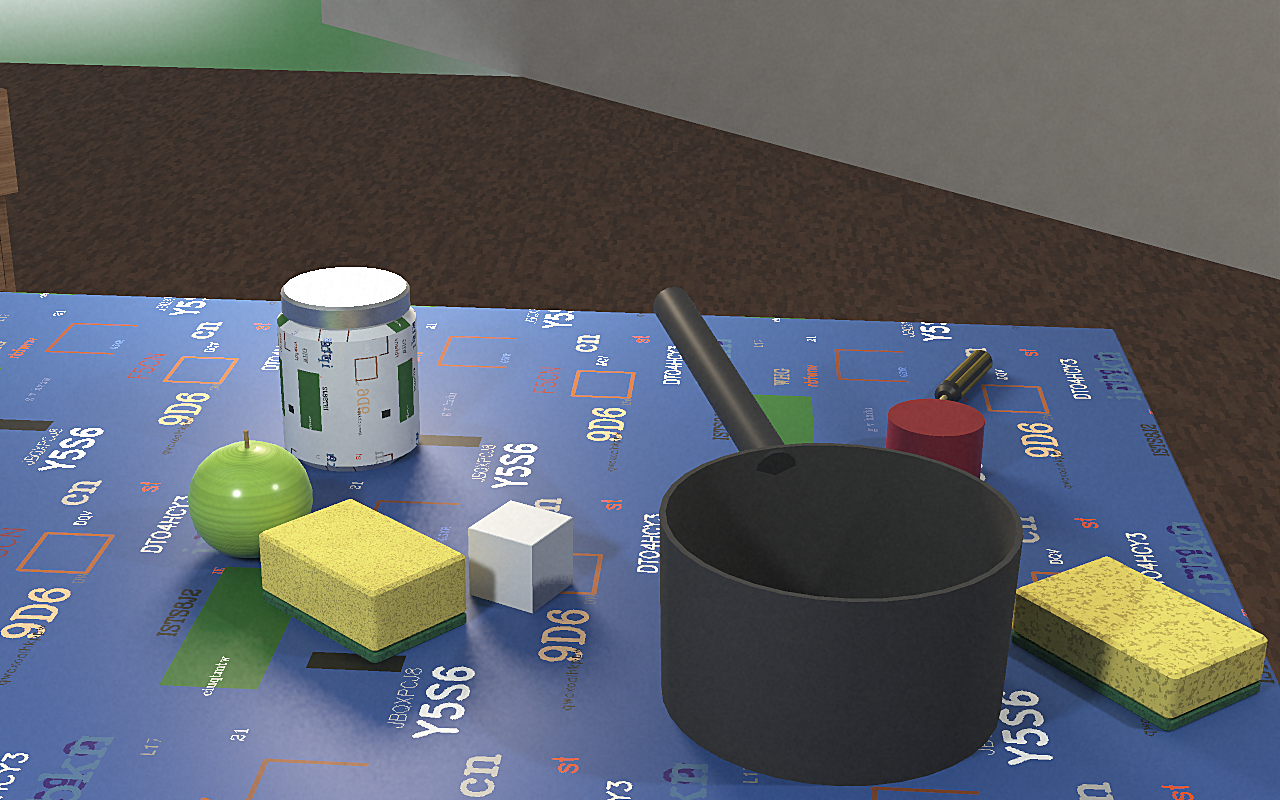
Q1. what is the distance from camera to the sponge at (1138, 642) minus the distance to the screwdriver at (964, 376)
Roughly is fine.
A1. That's about -359 mm.

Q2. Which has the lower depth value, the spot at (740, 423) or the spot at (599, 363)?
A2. The closer one is the spot at (740, 423).

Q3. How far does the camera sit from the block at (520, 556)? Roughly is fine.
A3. 1009 mm, roughly.

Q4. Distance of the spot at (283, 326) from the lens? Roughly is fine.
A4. Estimated at 1161 mm.

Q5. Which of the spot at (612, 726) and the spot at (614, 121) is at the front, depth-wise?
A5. Pretty sure it's the spot at (612, 726).

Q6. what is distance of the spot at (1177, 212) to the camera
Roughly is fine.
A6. Roughly 4077 mm from the viewpoint.

